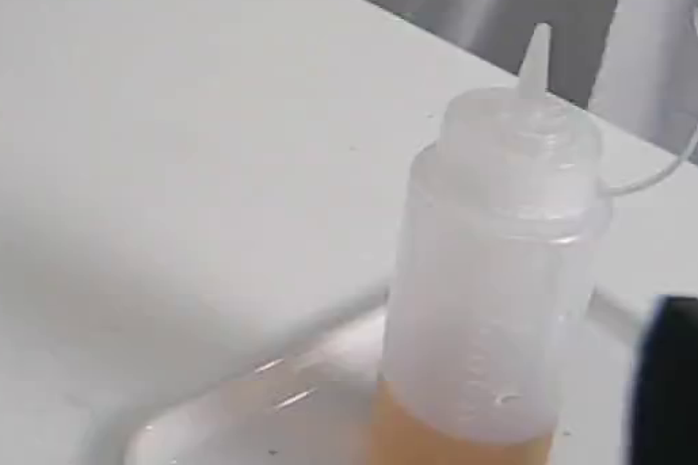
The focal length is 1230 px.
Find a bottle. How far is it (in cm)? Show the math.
Pixel: (508, 198)
Endpoints: (397, 264), (581, 310)
Apparent size = sqrt((581 - 397)**2 + (310 - 264)**2) = 190 px
Real size ~ 6.5 cm
Depth = focal length * real size / apparent size = 1230 * 6.5 / 190 = 42.1 cm
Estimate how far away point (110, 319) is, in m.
0.575
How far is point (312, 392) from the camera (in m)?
0.544
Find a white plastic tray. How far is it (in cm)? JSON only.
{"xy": [244, 460], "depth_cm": 50.7}
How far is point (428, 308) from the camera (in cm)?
43.3
